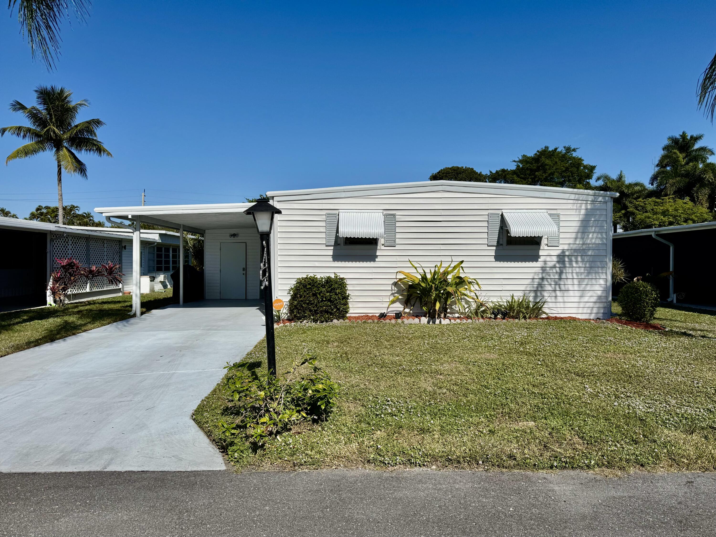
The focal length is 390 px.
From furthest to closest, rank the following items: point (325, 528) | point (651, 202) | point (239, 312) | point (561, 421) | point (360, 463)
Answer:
point (651, 202), point (239, 312), point (561, 421), point (360, 463), point (325, 528)

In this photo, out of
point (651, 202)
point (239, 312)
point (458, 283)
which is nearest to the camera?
point (458, 283)

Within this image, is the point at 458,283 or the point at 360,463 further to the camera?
the point at 458,283

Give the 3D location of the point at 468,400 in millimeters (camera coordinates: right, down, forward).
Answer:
(1088, 1299, 3855)

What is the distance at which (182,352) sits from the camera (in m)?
5.95

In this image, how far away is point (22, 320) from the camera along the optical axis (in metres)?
8.59

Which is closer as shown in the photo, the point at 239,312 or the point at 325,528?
the point at 325,528

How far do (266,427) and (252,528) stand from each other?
41.4 inches

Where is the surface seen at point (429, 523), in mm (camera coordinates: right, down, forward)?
(392, 1388, 2139)

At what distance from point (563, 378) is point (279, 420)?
3280 mm

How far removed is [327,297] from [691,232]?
36.8 ft

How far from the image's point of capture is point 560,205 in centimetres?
866

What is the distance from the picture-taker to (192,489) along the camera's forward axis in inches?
97.4

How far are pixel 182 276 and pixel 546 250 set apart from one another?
9.57m

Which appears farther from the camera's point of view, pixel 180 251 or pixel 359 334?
pixel 180 251

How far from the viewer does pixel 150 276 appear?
16594mm

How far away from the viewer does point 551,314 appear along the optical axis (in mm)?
8766

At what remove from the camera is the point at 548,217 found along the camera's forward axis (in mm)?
8469

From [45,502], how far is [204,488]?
904mm

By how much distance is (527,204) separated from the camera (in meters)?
8.65

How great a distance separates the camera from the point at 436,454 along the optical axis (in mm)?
2848

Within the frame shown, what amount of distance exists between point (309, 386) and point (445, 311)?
5429 millimetres

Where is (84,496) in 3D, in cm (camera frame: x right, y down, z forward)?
(-168, 140, 241)
